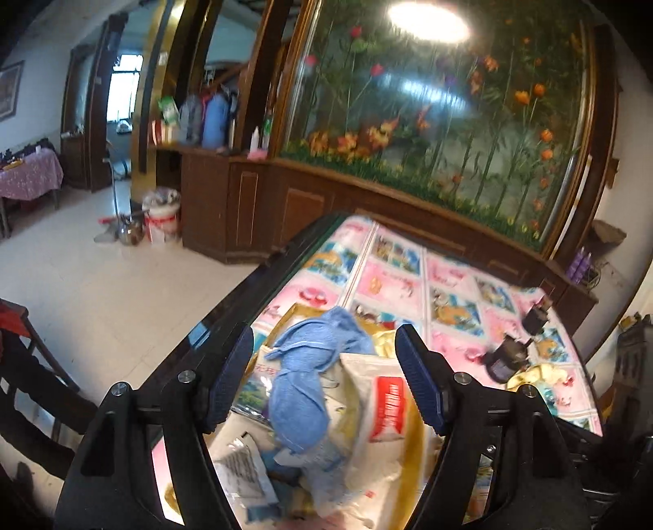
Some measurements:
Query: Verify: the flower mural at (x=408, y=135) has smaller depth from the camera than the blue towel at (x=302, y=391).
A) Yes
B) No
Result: B)
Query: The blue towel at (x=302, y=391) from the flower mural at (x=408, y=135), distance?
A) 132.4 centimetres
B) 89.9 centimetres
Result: A)
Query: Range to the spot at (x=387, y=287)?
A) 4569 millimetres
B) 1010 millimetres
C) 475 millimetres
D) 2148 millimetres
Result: C)
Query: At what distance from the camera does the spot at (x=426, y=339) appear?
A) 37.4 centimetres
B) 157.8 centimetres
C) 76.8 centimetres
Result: A)
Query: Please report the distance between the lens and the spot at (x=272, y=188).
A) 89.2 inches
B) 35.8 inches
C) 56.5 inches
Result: C)
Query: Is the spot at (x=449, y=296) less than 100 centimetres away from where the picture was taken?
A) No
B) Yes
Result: B)
